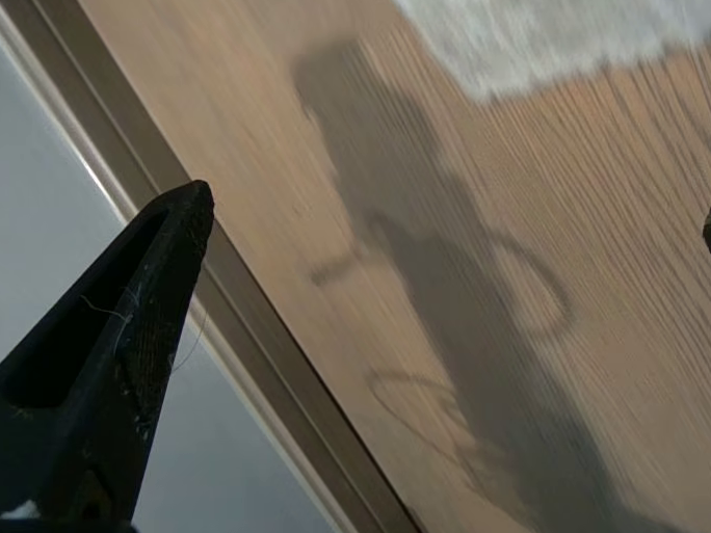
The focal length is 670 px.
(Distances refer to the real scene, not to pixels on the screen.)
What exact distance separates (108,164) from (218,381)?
0.764ft

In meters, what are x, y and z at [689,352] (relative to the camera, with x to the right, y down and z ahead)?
(0.155, 0.040, 0.301)

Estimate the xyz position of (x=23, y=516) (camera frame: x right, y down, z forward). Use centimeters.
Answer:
(-3.0, 2.3, 6.5)

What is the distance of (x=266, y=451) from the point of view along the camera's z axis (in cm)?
71.1

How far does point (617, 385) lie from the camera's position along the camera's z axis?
0.356m

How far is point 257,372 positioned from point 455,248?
347mm

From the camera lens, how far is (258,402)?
698 mm

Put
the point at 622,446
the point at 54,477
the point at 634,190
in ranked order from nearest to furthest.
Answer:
the point at 54,477, the point at 634,190, the point at 622,446

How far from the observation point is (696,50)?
216 millimetres

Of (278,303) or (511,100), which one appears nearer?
(511,100)

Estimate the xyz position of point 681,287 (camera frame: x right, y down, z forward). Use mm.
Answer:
(143, 9, 283)

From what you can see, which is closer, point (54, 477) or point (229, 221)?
point (54, 477)

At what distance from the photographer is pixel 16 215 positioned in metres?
0.589

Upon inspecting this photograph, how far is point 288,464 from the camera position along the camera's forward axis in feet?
2.372

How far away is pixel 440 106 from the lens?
0.338 m

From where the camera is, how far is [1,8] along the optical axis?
21.66 inches

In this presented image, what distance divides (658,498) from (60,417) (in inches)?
15.57

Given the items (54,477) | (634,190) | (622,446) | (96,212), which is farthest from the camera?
(96,212)

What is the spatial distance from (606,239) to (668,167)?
56 mm

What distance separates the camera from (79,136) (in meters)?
0.603

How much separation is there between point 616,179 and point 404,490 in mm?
556

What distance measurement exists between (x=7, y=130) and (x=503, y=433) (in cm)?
47.2

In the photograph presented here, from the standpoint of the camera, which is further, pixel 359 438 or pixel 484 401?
pixel 359 438
